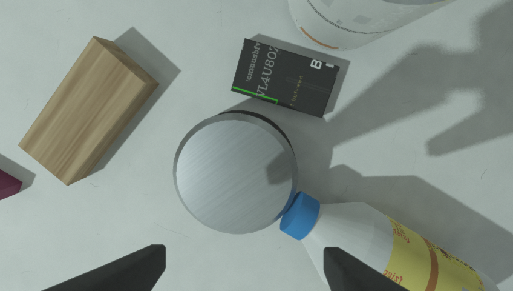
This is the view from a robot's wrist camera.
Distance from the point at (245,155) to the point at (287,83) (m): 0.06
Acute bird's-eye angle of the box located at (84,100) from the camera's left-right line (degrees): 48
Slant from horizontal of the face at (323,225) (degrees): 42
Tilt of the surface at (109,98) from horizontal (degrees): 0
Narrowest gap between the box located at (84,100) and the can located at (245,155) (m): 0.04
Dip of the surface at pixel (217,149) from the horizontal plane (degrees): 0
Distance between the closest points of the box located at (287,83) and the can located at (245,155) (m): 0.01
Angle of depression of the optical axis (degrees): 78
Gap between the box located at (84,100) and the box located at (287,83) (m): 0.06
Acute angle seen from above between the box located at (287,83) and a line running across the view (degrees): 16
